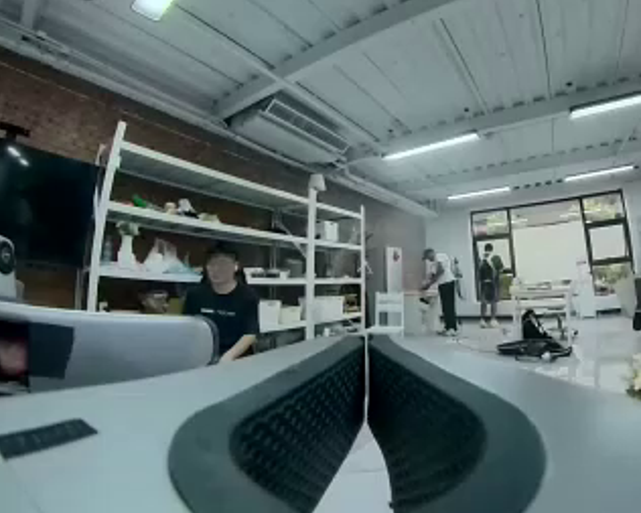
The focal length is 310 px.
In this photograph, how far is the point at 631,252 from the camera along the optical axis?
12.883 feet

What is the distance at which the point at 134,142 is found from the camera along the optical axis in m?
2.669

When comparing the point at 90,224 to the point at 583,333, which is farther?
the point at 583,333

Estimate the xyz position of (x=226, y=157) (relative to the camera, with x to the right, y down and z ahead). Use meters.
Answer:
(-1.113, -1.105, 3.387)

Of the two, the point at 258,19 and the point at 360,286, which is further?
the point at 360,286

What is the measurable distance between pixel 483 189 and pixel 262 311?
454.8cm

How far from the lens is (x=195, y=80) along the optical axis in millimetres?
2788

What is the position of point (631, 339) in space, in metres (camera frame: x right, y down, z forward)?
(3.828, 1.317, 2.780)

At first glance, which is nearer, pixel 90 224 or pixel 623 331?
pixel 90 224

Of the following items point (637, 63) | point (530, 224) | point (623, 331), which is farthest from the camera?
point (530, 224)

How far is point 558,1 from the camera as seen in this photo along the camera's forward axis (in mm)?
1286

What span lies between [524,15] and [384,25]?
3.698 feet

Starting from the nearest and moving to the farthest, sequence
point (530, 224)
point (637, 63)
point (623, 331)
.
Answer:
point (637, 63)
point (623, 331)
point (530, 224)

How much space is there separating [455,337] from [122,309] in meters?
4.770

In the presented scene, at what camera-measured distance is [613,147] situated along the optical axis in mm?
3234

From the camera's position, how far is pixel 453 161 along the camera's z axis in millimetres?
4509

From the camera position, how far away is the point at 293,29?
2.027 m

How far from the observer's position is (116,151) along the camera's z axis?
1906 millimetres

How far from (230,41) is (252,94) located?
0.587 meters

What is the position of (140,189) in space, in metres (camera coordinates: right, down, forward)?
(-1.705, -0.560, 2.706)

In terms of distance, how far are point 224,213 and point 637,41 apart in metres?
4.494

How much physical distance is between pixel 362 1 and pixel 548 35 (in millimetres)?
1611

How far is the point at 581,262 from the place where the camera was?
4479 millimetres
